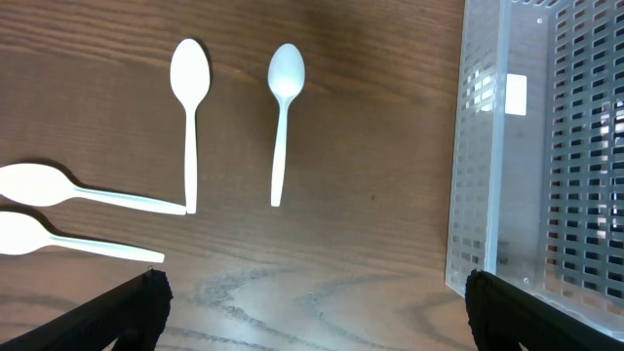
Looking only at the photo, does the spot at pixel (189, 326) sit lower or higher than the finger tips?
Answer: lower
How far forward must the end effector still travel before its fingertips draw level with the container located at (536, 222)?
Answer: about 8 in
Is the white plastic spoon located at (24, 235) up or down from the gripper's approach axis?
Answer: down
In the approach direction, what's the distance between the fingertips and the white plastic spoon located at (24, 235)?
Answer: about 6 in
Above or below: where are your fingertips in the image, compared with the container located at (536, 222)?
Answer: below
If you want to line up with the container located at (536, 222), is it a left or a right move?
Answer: right
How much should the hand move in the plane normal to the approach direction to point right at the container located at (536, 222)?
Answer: 10 in to the right, then 5 in down
